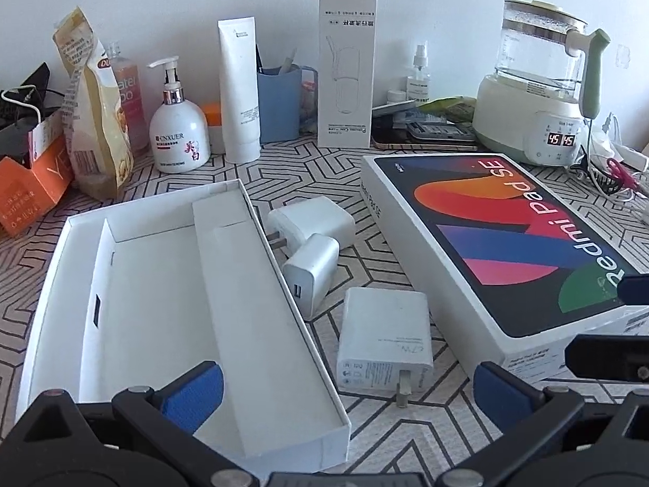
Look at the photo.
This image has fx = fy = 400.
To bring the orange box at (x=16, y=193) to the white box at (x=347, y=15), is the motion to the right or to the left in the image? -> right
Which way does the small white adapter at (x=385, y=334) need to move relative to the camera to reach the white box at (x=347, y=15), farther or closer? -> farther
Which way must the snack bag at (x=92, y=115) move to reach the small white adapter, left or right? -> right
Does the small white adapter measure narrower than 0.09 m? -> Yes
In screen terms, is the snack bag at (x=92, y=115) up or down from the small white adapter? -> up
